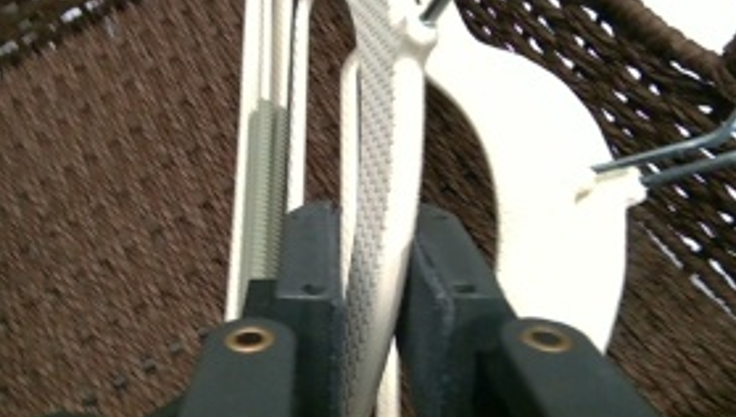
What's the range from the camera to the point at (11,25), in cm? Somewhere near 26.3 centimetres.
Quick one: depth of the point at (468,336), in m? I'd estimate 0.077 metres.
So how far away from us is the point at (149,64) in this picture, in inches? Around 10.6 inches.
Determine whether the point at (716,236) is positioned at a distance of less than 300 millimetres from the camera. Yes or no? Yes
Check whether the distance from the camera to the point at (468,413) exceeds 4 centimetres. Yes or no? Yes
